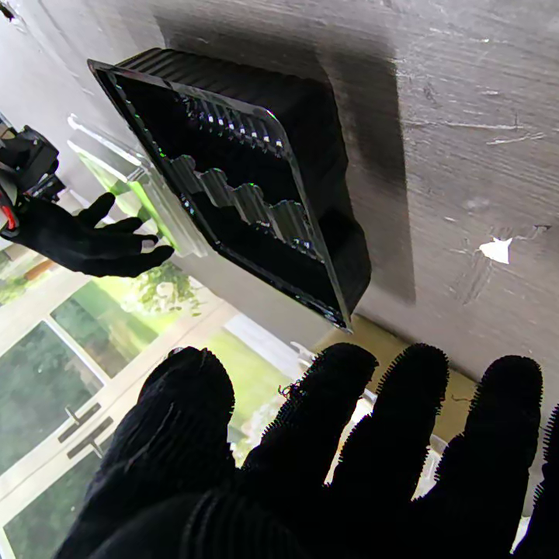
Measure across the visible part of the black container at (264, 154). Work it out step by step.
Real span: about 15.2 cm
Edge pixels: (192, 54), (359, 299)
Span in the image = sqrt((359 - 192)^2 + (299 - 54)^2) = 297 px
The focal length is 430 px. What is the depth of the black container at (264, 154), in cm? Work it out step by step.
Distance from the camera = focal length * real span / span in the image = 430 * 15.2 / 297 = 22.0 cm
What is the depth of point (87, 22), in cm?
27.6
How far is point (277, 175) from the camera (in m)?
0.219
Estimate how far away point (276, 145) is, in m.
0.217
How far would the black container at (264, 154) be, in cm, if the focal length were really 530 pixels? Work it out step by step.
Distance from the camera = focal length * real span / span in the image = 530 * 15.2 / 297 = 27.1 cm
